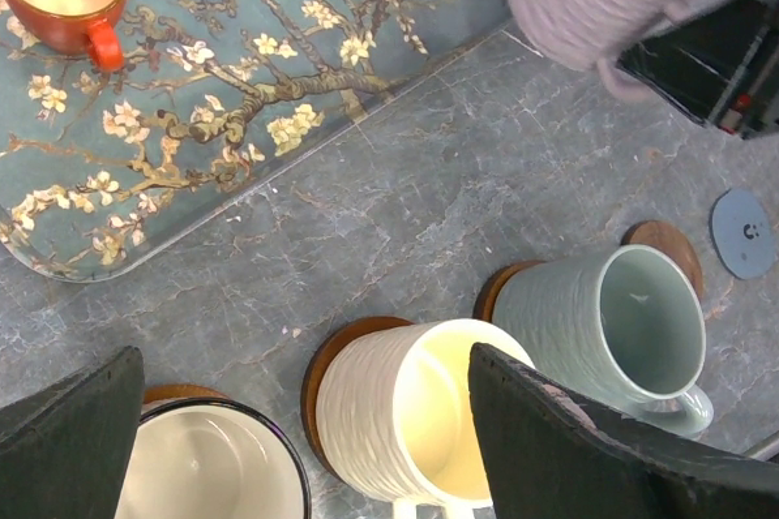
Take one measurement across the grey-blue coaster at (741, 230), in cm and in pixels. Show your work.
True size ≈ 8.2 cm
Opposite edges: (728, 192), (756, 276)
Size in the image = sqrt((756 - 728)^2 + (276 - 192)^2) = 89 px
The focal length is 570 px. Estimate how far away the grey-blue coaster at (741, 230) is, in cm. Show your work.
Depth = focal length * true size / size in the image = 570 * 8.2 / 89 = 52.5 cm
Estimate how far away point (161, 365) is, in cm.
31.7
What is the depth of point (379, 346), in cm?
29.6
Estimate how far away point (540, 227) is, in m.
0.434
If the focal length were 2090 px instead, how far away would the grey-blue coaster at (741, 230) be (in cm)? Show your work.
Depth = focal length * true size / size in the image = 2090 * 8.2 / 89 = 192.6 cm
